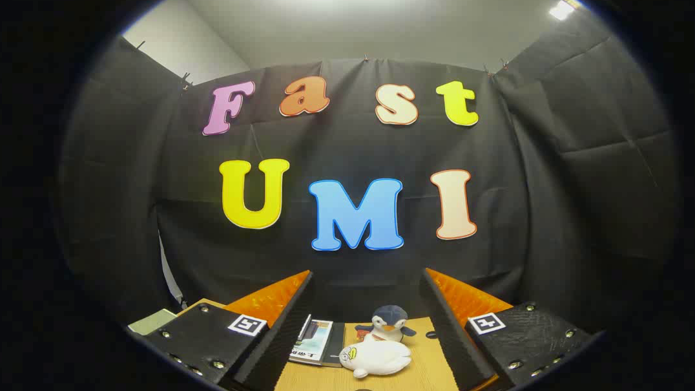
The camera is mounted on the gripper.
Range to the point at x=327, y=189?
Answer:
31.1 inches from the camera.
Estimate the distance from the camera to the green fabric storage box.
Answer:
I'd need a view that shows the green fabric storage box, and this one doesn't.
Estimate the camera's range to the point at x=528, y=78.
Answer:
21.8 inches or so.
